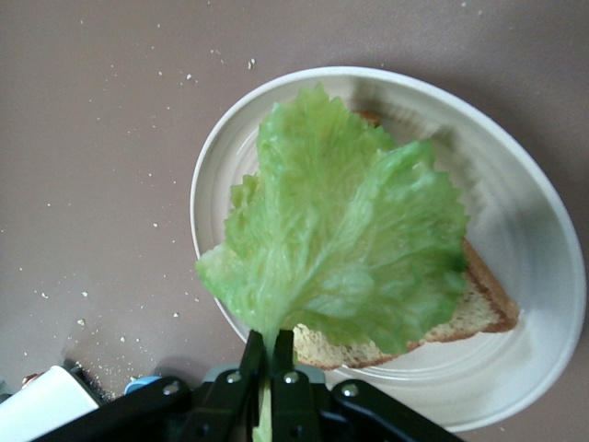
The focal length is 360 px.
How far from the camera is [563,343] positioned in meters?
0.138

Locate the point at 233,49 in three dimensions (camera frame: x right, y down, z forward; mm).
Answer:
(-34, -93, 189)

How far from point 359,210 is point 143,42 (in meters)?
0.180

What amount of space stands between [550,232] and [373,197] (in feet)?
0.217

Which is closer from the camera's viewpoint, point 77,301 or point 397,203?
point 397,203

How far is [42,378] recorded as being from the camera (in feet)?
1.731

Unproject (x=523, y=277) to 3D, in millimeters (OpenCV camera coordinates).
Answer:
(94, 23, 146)

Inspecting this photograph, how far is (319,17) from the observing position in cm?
16.1

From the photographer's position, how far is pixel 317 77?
0.472 feet

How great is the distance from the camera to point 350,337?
0.498 ft

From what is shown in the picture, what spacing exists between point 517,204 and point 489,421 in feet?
0.345

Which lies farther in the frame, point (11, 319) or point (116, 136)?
point (11, 319)

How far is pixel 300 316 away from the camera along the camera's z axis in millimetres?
148

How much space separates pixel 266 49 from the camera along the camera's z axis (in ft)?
0.591

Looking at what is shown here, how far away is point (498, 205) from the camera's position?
143 mm

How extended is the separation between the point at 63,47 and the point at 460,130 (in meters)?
0.281

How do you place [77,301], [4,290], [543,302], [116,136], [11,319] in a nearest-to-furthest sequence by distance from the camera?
[543,302] → [116,136] → [77,301] → [4,290] → [11,319]
